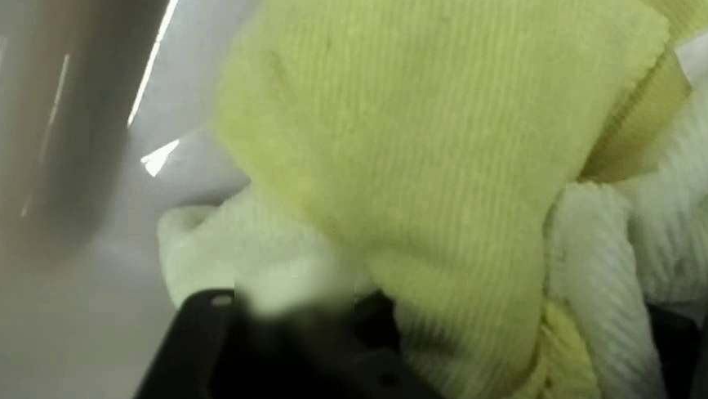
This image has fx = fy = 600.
> Compute the depth of the point at (626, 379) in camera coordinates. Measure in millimeters. Answer in JSON.
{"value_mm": 115}
> Compute the depth of the point at (517, 326) in camera coordinates. Measure in millimeters. Answer in JSON.
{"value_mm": 126}
> Compute the depth of the point at (403, 178) in camera coordinates. Measure in millimeters. Answer in JSON.
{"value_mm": 129}
> Compute the depth of the point at (418, 273) in camera coordinates. Measure in millimeters. Answer in JSON.
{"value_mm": 130}
> Compute the depth of the point at (396, 76) in camera coordinates. Measure in millimeters. Answer in JSON.
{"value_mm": 130}
> Compute the depth of the point at (549, 99) in camera coordinates. Measure in millimeters. Answer in JSON.
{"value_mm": 130}
